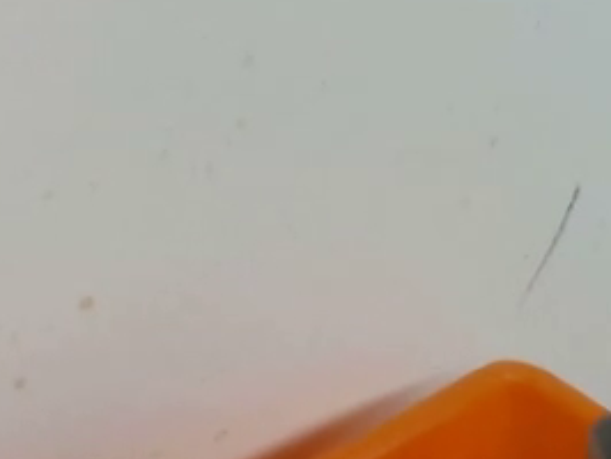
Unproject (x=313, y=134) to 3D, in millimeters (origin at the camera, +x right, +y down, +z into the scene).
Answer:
(1, -16, 233)

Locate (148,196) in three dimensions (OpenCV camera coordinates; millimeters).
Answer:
(-25, -5, 216)

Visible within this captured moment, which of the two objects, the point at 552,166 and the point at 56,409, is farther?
the point at 552,166

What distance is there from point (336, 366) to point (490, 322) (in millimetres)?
44

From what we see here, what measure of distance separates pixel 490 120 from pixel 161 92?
0.079 metres

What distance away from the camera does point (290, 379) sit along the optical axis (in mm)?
263

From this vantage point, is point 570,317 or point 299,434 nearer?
point 299,434

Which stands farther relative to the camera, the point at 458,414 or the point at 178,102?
the point at 458,414

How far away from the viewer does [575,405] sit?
277 millimetres

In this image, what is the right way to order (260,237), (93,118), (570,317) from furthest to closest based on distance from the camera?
(570,317) → (260,237) → (93,118)

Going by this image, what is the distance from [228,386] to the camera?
251 mm

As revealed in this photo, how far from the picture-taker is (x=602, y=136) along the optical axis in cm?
28.9

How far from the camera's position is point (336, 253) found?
0.252 metres

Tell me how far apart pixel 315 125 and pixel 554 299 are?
98mm

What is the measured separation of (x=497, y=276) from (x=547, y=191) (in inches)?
0.81

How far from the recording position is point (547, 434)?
0.281m

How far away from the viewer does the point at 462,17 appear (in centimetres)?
24.3

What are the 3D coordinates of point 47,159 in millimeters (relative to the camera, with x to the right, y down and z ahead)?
(-37, -10, 200)

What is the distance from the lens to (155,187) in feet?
0.708

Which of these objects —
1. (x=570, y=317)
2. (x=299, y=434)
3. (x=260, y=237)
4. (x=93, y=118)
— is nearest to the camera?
(x=93, y=118)

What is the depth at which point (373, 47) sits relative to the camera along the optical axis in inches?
9.12

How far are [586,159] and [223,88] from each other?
10.4 cm

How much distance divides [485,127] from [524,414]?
6.2 centimetres
